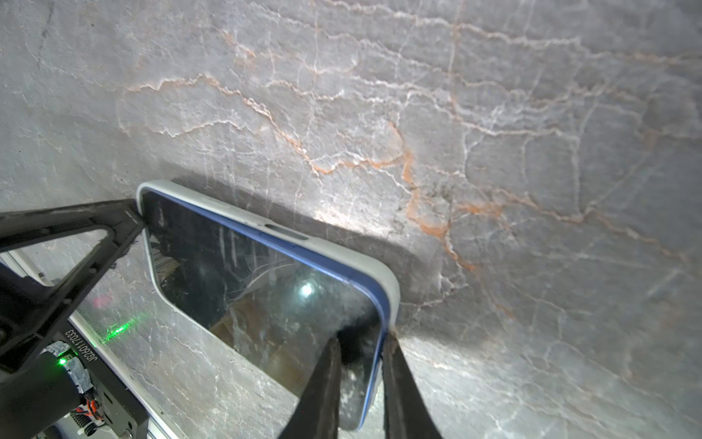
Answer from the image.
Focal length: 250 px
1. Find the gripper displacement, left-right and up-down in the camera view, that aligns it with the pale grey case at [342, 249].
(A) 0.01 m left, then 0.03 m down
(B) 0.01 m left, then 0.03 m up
(B)
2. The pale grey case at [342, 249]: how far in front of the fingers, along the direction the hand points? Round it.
0.02 m
